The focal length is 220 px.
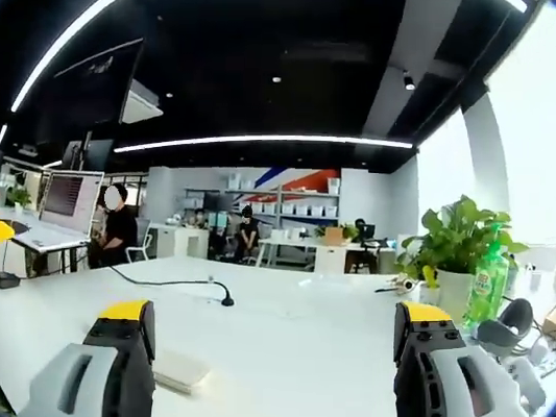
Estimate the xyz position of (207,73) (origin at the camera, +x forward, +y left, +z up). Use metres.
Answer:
(2.454, 0.949, 1.816)

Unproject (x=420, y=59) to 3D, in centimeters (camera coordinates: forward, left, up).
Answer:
(157.9, -153.6, 158.2)

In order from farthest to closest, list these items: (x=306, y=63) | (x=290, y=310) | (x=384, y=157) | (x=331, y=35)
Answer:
(x=384, y=157) > (x=306, y=63) > (x=331, y=35) > (x=290, y=310)

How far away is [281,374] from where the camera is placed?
0.275 m

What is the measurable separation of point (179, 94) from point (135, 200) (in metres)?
3.531

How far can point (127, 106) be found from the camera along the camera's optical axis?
249.3cm

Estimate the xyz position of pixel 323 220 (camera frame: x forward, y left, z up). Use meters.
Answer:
(5.017, -1.058, -0.277)

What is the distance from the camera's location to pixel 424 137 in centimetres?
311.4

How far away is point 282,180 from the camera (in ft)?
17.820

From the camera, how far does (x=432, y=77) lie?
1.832 metres

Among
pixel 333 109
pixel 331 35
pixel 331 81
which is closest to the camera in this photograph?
pixel 331 35

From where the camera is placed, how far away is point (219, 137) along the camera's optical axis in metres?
4.051

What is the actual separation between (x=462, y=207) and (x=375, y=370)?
502mm

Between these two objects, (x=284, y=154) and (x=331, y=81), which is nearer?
(x=331, y=81)

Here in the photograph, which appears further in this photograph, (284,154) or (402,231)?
(284,154)

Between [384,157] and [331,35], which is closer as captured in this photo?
[331,35]

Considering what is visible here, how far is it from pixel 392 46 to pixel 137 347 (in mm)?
2503

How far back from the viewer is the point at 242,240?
15.294 ft

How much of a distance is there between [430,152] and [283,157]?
11.569ft

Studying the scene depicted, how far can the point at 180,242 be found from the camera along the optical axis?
11.072ft

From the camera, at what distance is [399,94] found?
90.84 inches

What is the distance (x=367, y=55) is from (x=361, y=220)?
3.236 m

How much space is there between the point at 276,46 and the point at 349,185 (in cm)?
376.2
